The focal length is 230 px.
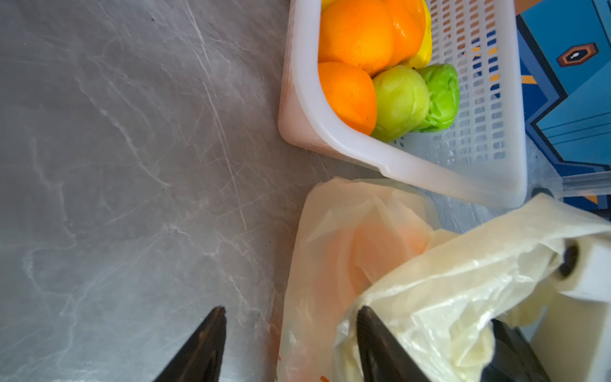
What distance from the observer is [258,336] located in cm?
18.5

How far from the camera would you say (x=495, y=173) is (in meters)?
0.245

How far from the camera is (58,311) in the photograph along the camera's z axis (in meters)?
0.125

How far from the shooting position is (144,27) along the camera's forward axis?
0.534 ft

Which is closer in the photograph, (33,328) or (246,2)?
(33,328)

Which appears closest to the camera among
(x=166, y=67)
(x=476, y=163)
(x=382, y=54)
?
(x=166, y=67)

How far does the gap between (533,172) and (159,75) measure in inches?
30.20

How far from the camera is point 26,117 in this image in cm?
12.6

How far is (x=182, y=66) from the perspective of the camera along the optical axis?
0.571 ft

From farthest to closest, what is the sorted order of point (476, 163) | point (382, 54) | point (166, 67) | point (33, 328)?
point (476, 163) > point (382, 54) > point (166, 67) > point (33, 328)

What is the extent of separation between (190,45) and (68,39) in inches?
2.94

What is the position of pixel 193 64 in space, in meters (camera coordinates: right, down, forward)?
(-0.091, -0.095, 0.178)

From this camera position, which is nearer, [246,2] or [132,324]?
[132,324]

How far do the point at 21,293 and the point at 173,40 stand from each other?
18.1 centimetres

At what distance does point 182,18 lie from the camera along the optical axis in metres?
0.177

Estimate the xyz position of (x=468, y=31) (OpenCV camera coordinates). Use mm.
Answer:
(197, -181, 289)

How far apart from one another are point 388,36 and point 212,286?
0.794 ft

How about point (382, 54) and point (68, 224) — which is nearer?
point (68, 224)

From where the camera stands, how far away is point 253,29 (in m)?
0.209

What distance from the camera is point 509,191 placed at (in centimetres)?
23.1

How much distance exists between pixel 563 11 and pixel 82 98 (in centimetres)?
61.9

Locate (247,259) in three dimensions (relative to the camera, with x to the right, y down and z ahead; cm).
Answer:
(-4.8, 5.3, 18.7)

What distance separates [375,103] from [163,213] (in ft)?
0.589
